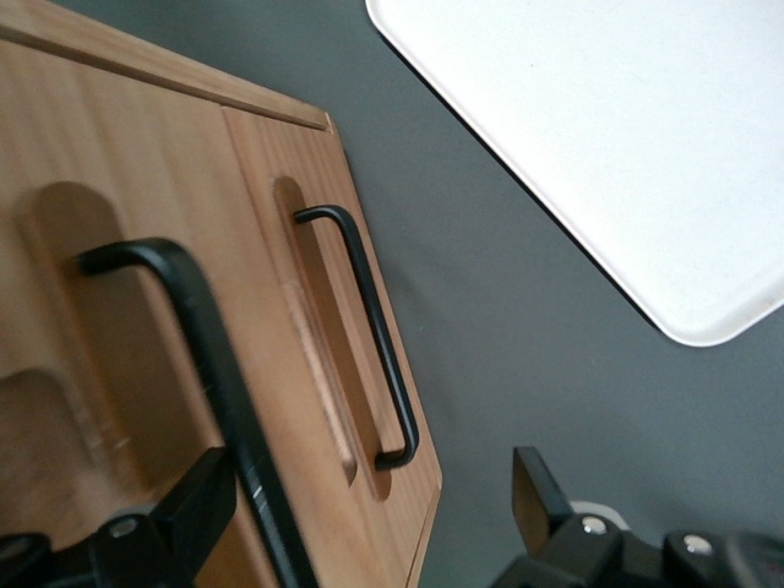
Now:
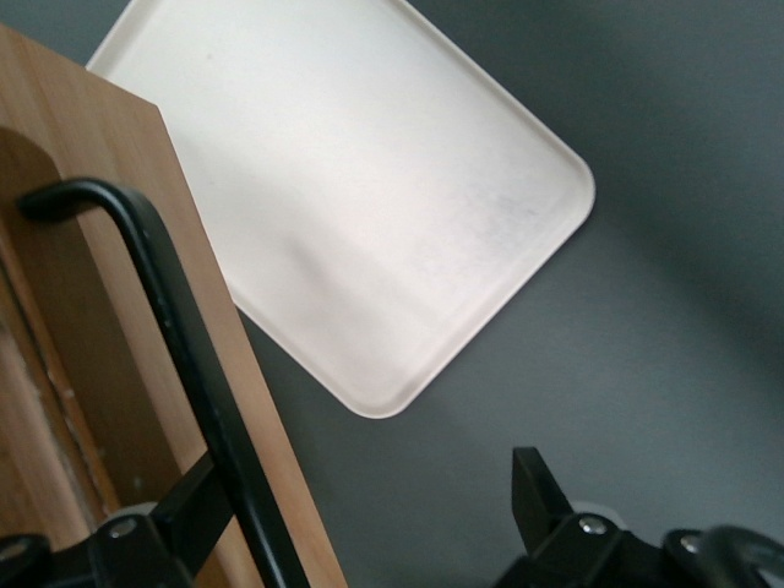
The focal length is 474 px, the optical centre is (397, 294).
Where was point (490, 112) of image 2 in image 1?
out of view
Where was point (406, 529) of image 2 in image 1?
[696, 467]
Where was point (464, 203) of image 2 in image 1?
out of view
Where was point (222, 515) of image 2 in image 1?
on the gripper
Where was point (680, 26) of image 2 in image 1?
out of view
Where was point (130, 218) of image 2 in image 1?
moved
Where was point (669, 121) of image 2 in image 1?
out of view
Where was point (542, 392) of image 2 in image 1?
out of view
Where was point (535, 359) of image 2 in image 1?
out of view
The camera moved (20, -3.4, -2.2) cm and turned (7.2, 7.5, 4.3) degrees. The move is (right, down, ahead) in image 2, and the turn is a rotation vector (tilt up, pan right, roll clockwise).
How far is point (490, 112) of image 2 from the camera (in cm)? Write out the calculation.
In image 1: out of view, so can't triangulate
Depth by eye ≈ 36.9 cm
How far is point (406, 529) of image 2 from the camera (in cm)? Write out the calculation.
In image 1: (696, 467)
Lens distortion: small
With the camera's turn undone = (696, 467) rotated by (-7.2, -7.5, -4.3) degrees = (641, 502)
Shift in x = 641 - 406 = 235 px
Pixels from centre = 641 - 397 = 244 px
Depth = (focal length × move right - pixels from centre × move ahead) / shift = (474 × 20 - 244 × (-2.2)) / 235 = (9480 - (-536.8)) / 235 = 10016.8 / 235 = 42.6 cm
